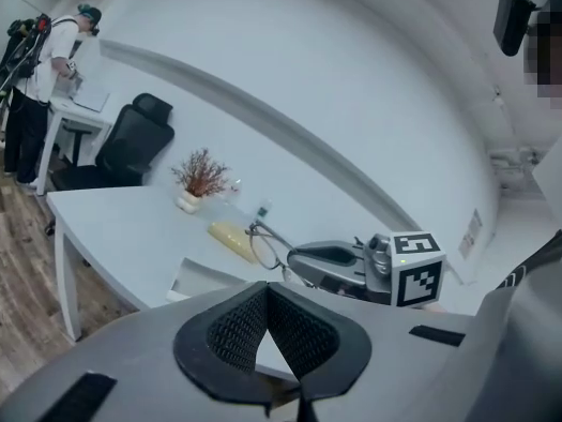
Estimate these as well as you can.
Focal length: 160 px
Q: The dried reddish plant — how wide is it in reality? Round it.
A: 0.20 meters
